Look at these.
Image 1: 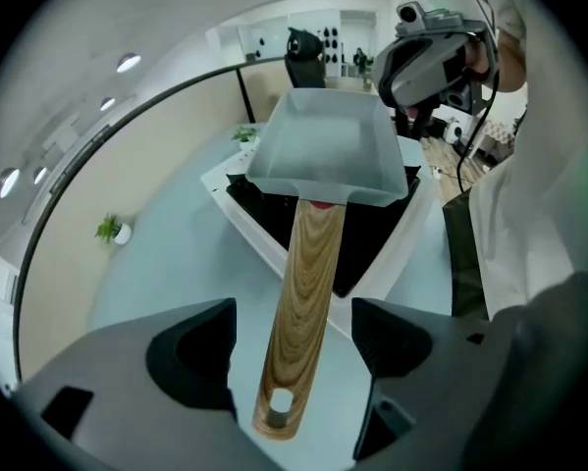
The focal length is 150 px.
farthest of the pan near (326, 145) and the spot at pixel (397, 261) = The pan near (326, 145).
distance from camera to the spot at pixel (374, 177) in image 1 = 160mm.
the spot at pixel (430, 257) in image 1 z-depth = 205mm.
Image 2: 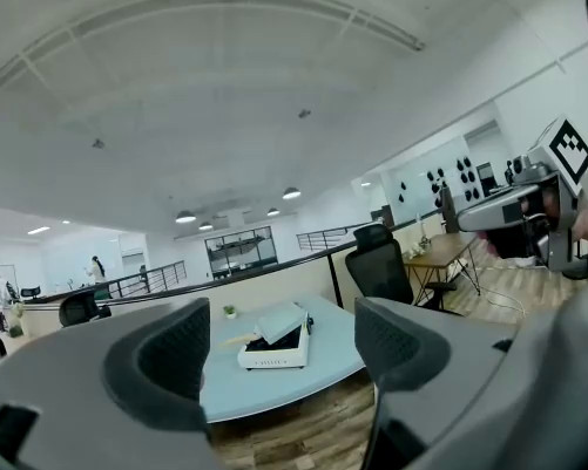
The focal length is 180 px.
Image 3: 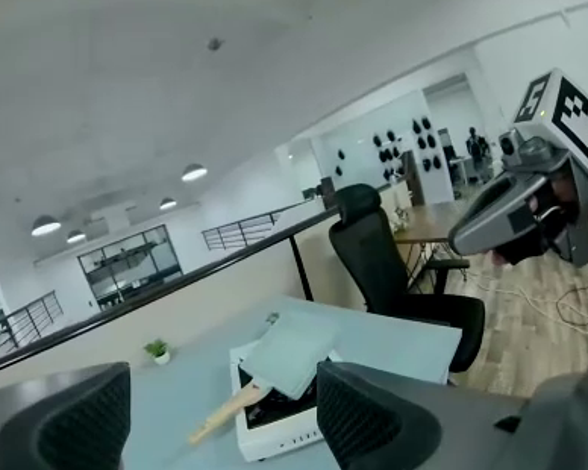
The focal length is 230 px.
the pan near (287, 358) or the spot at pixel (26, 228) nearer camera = The pan near (287, 358).
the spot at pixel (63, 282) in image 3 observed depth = 3809mm.
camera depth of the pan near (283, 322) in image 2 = 737mm.
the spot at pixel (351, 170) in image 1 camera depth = 165mm.
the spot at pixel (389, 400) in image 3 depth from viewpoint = 51mm.
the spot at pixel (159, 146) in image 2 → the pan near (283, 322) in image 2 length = 3971mm.
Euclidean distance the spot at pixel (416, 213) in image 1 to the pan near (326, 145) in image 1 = 150mm.
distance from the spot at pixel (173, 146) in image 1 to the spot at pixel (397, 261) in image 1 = 710mm.
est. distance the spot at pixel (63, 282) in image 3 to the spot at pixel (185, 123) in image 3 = 5112mm.
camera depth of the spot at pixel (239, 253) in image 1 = 245mm.
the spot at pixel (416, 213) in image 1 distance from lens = 159mm.
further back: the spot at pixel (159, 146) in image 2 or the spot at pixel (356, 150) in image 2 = The spot at pixel (356, 150) in image 2.
